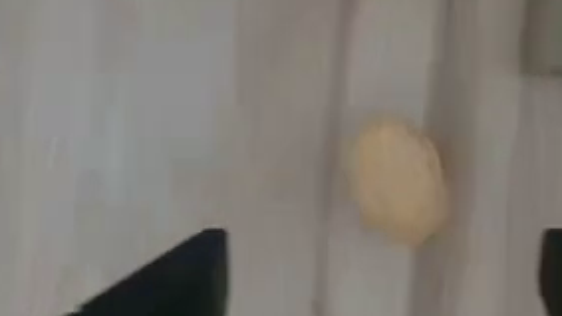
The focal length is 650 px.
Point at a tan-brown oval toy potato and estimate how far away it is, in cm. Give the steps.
Position in the image: (396, 165)
Endpoints: (381, 118), (413, 245)
Apparent span = √((413 − 381)² + (245 − 118)²) = 131 px
True span ≈ 6.0 cm
Distance from the camera = focal length × true span / apparent span = 650 × 6.0 / 131 = 29.8 cm
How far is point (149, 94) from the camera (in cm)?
30.0
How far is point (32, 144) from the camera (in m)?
0.294
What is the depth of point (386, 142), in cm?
28.9
